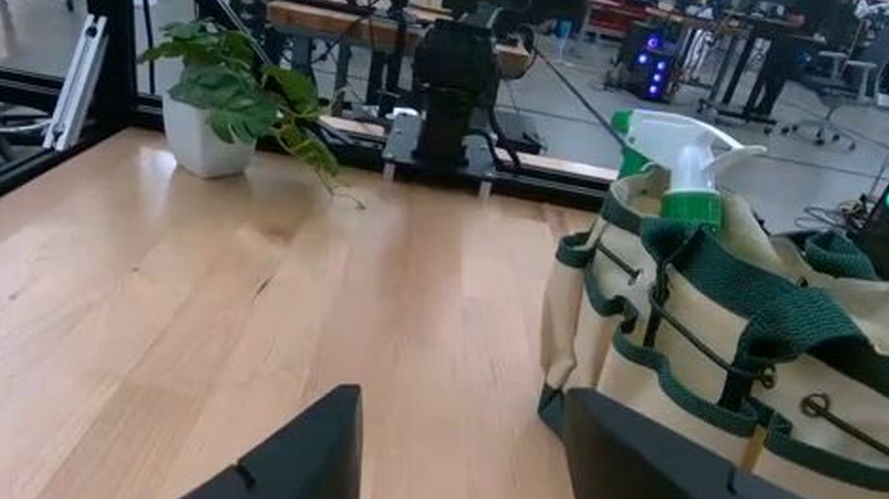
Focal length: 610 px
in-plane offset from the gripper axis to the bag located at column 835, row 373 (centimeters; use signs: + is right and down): [13.2, 3.7]
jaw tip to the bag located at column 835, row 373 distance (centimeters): 16.4
